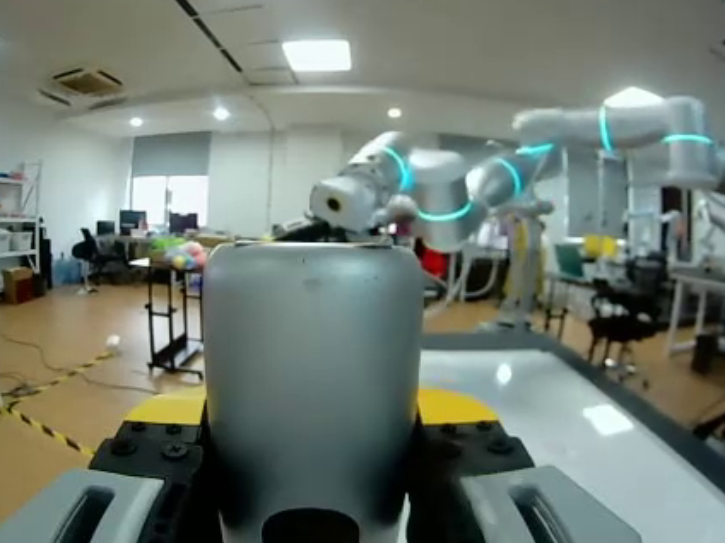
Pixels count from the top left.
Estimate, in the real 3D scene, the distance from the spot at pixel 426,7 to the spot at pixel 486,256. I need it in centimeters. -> Straight line: 327.0 cm.
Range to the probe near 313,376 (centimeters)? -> It's roughly 7.1 cm from the lens.
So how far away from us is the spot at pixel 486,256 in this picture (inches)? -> Roughly 183.2 in.
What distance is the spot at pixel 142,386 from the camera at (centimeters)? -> It's roughly 185.0 cm from the lens.
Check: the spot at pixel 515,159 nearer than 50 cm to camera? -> No
